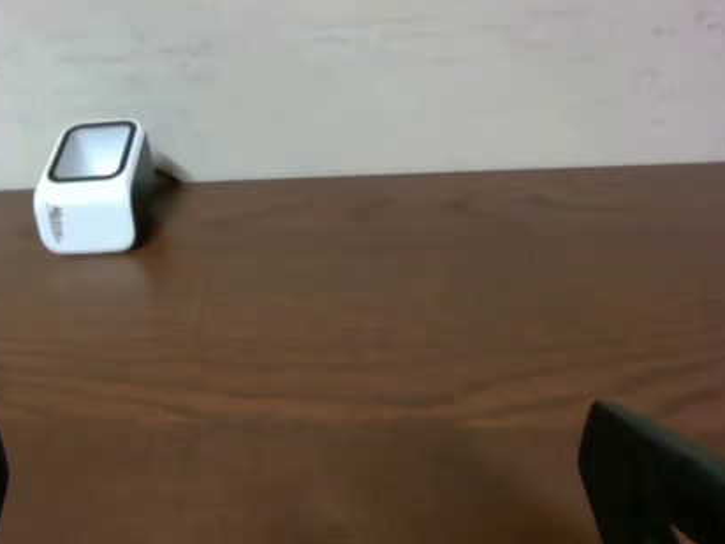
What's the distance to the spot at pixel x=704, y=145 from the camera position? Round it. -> approx. 59 centimeters
